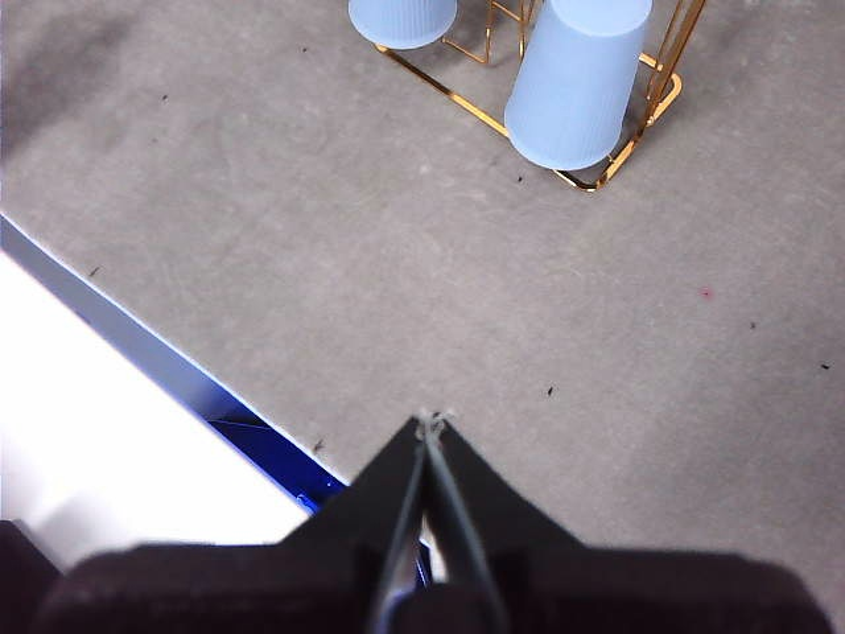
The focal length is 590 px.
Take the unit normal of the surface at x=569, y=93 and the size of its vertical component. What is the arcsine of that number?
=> approximately 9°
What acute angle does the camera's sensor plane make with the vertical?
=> approximately 73°
